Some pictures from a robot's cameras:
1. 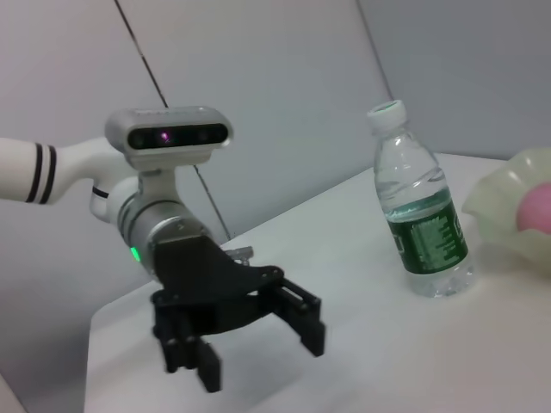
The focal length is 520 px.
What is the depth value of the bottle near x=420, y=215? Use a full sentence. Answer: The bottle near x=420, y=215 has a depth from the camera of 440 millimetres.
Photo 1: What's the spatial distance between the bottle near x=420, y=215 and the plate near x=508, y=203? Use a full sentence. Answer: Measured in 3D, the distance from the bottle near x=420, y=215 to the plate near x=508, y=203 is 127 millimetres.
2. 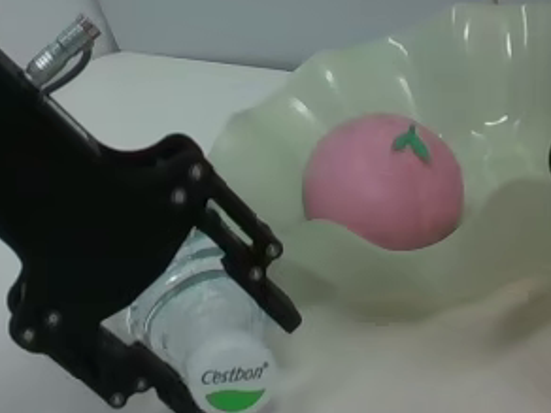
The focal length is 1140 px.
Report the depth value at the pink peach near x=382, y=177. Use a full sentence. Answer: From where the picture was taken, the pink peach near x=382, y=177 is about 463 millimetres away.
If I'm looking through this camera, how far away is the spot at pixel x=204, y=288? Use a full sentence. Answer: The estimated depth of the spot at pixel x=204, y=288 from the camera is 425 millimetres.
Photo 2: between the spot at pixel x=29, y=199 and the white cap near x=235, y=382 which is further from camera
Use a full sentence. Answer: Of the two, the spot at pixel x=29, y=199 and the white cap near x=235, y=382, the farther is the white cap near x=235, y=382.
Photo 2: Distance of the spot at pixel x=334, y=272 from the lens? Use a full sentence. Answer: From the lens, the spot at pixel x=334, y=272 is about 444 millimetres away.
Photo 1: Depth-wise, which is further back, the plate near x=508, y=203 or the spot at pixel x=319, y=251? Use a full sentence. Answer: Of the plate near x=508, y=203 and the spot at pixel x=319, y=251, the camera is farther from the spot at pixel x=319, y=251.
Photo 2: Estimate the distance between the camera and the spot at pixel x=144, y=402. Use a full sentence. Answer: Seen from the camera, the spot at pixel x=144, y=402 lies at a depth of 462 millimetres.
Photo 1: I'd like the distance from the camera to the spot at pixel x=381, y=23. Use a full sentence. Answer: The spot at pixel x=381, y=23 sits 824 millimetres from the camera.
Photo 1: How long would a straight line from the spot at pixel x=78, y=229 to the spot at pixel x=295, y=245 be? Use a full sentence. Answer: In the real scene, the spot at pixel x=78, y=229 and the spot at pixel x=295, y=245 are separated by 351 millimetres, point to point.
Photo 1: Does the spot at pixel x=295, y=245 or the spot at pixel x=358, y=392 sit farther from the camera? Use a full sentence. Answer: In terms of distance to the camera, between the spot at pixel x=295, y=245 and the spot at pixel x=358, y=392 the larger belongs to the spot at pixel x=295, y=245.
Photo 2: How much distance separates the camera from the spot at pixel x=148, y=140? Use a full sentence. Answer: From where the picture was taken, the spot at pixel x=148, y=140 is about 715 millimetres away.
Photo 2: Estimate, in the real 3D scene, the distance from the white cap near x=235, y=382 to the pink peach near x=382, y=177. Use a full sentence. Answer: From the white cap near x=235, y=382 to the pink peach near x=382, y=177 it is 111 millimetres.
